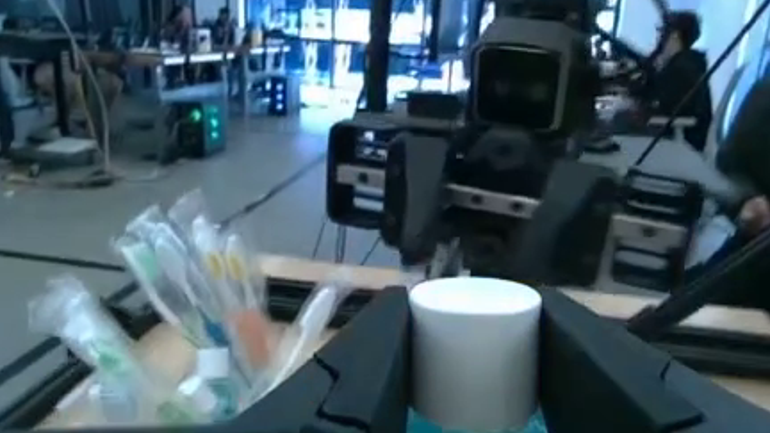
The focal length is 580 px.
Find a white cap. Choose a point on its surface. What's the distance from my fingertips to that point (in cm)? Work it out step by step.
Where the fingertips would meet: at (471, 308), depth ~ 11.0 cm
White cap: at (475, 310), depth ~ 8.8 cm
Forward = object depth - fingertip depth = 8.8 - 11.0 = -2.2 cm
Right of the fingertips ~ -0.1 cm
Down from the fingertips ~ -0.3 cm
Distance = sqrt(forward**2 + right**2 + down**2) = sqrt((-2.2)**2 + (-0.1)**2 + (-0.3)**2) = 2.2 cm
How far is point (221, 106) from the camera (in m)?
4.786
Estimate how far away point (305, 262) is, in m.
0.785
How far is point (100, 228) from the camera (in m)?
3.159
